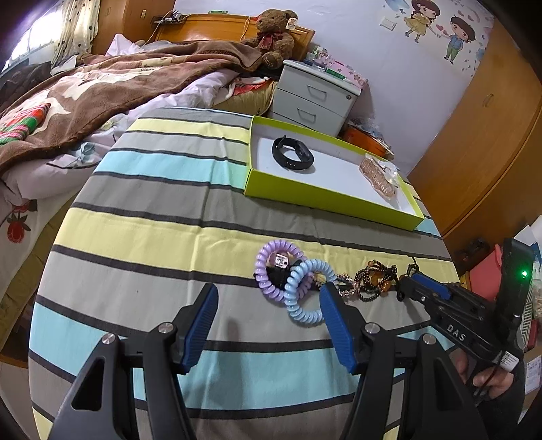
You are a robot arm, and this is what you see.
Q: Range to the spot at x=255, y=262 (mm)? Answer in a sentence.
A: It's 158 mm away.
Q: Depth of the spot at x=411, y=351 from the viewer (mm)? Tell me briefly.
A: Looks like 62 mm.
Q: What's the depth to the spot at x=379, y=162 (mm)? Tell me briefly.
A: Somewhere near 323 mm.
